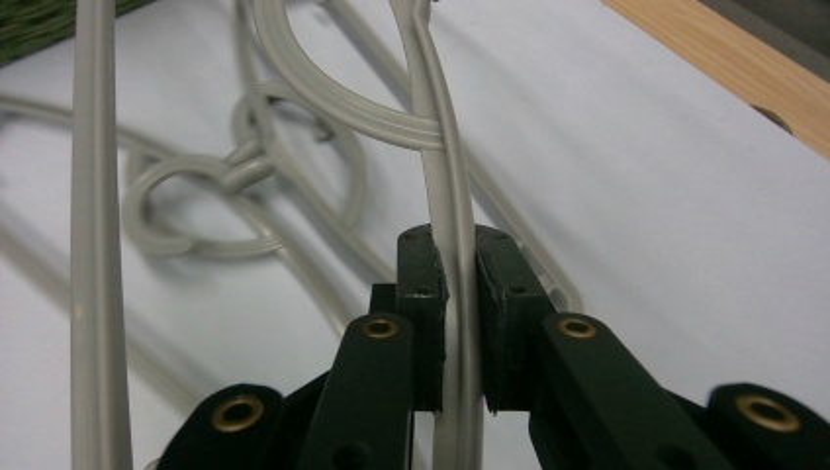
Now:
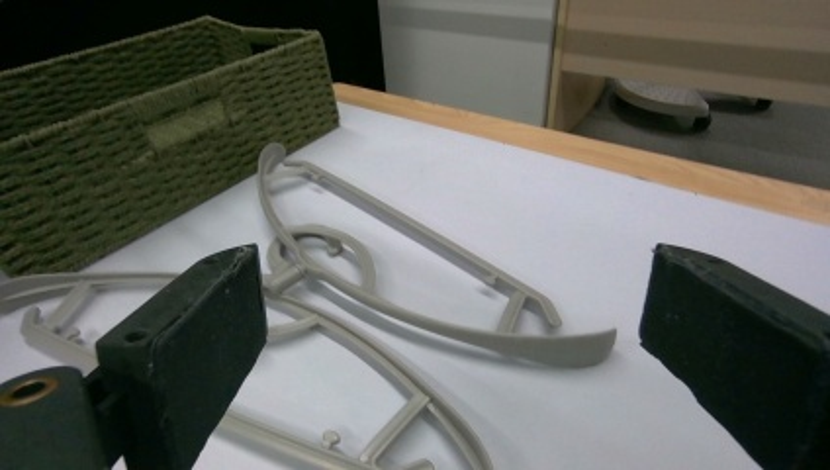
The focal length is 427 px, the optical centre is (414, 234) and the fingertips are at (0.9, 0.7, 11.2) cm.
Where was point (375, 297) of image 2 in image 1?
[351, 238]
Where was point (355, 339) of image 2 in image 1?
[315, 285]
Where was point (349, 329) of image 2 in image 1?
[315, 266]
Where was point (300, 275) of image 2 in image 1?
[266, 173]
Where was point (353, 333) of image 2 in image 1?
[317, 274]
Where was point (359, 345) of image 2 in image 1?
[318, 294]
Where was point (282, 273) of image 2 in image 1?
[245, 163]
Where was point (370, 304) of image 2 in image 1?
[348, 240]
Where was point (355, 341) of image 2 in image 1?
[314, 288]
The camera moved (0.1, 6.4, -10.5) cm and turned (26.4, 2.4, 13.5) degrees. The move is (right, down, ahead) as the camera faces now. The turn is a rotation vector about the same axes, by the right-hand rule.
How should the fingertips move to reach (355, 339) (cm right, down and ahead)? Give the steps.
Match in image 1: (315, 285)
Lens distortion: small
With the camera's turn undone = (315, 285) rotated by (-26.4, -2.4, -13.5) degrees = (318, 545)
Disparity in y = 545 − 339 = 206 px
Pixels from centre = 545 − 234 = 311 px
Depth = (focal length × move down − pixels from centre × move ahead) / disparity = (427 × 6.4 − 311 × (-10.5)) / 206 = (2732.8 − (-3265.5)) / 206 = 5998.3 / 206 = 29.1 cm
Right of the camera = (x − centre x) × depth / focal length = (355 − 414) × 29.1 / 427 = -4.0 cm
Down from the camera = (y − centre y) × depth / focal length = (339 − 234) × 29.1 / 427 = 7.2 cm
From the fingertips = (right, down, depth) − fingertips = (-4.0, 7.2, 29.1) − (0.9, 0.7, 11.2) = (-4.9, 6.5, 17.9) cm
Is that point where the fingertips would close? no
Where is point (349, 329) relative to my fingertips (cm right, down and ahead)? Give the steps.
Match in image 1: (315, 266)
Lens distortion: small
With the camera's turn undone = (315, 266) rotated by (-26.4, -2.4, -13.5) degrees = (315, 518)
Disparity in y = 518 − 329 = 189 px
Pixels from centre = 518 − 234 = 284 px
Depth = (focal length × move down − pixels from centre × move ahead) / disparity = (427 × 6.4 − 284 × (-10.5)) / 189 = (2732.8 − (-2982)) / 189 = 5714.8 / 189 = 30.2 cm
Right of the camera = (x − centre x) × depth / focal length = (349 − 414) × 30.2 / 427 = -4.6 cm
Down from the camera = (y − centre y) × depth / focal length = (329 − 234) × 30.2 / 427 = 6.7 cm
From the fingertips = (right, down, depth) − fingertips = (-4.6, 6.7, 30.2) − (0.9, 0.7, 11.2) = (-5.5, 6.0, 19.0) cm
Is that point where the fingertips would close? no
